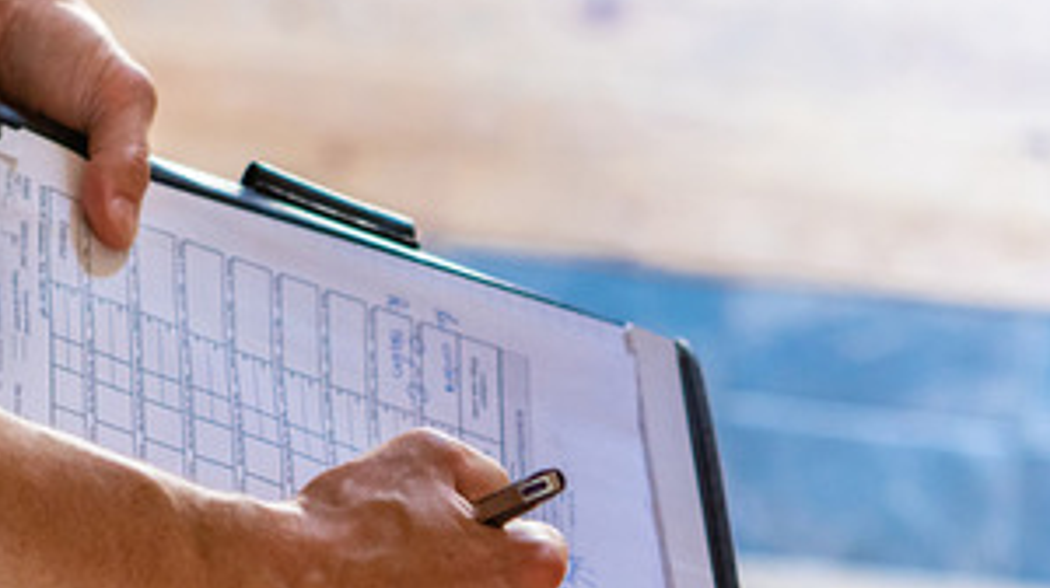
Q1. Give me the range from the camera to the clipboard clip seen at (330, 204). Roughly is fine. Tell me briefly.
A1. Around 1.3 meters.

